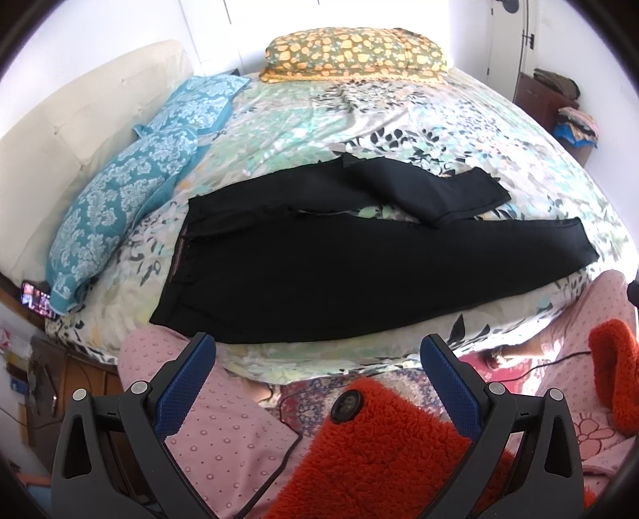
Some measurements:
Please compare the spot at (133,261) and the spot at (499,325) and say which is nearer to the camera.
spot at (499,325)
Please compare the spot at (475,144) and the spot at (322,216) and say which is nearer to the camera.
spot at (322,216)
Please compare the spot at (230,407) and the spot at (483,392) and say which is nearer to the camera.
spot at (483,392)
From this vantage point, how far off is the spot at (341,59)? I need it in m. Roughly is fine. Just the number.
0.84
